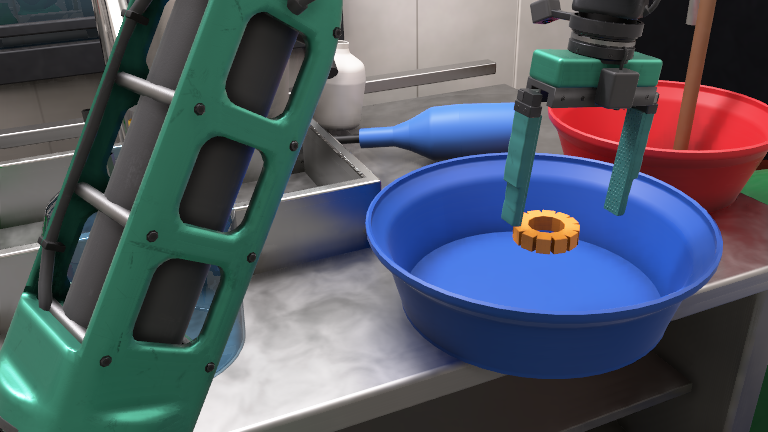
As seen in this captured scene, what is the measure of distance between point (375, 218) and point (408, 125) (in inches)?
16.79

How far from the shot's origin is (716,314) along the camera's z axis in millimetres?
1097

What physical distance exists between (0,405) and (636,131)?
64.1 cm

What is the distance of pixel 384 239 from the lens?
2.747 ft

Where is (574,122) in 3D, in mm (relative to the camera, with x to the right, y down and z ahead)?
(329, -162, 1227)

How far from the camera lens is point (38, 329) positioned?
35.2 centimetres

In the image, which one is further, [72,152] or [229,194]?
[72,152]

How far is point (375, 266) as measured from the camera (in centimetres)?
94.9

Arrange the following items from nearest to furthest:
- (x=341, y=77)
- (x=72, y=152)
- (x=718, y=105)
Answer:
(x=72, y=152) < (x=718, y=105) < (x=341, y=77)

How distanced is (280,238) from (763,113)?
2.586 feet

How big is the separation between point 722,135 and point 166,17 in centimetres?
94.3

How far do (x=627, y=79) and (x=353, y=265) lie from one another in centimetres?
43.5

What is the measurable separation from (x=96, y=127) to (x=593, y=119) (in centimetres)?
103.2

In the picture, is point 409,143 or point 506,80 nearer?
point 409,143

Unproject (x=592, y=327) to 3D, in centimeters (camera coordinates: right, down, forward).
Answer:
(20.1, 10.7, 68.4)

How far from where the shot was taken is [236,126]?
0.344 metres

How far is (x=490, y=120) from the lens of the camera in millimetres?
1209

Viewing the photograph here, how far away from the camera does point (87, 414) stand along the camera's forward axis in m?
0.334

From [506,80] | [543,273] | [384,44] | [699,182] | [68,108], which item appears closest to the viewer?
[543,273]

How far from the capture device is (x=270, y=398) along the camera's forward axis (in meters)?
0.721

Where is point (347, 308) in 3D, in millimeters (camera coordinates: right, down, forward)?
(-44, 112, 862)

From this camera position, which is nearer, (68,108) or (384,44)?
(68,108)

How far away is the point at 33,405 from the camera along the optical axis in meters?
0.334
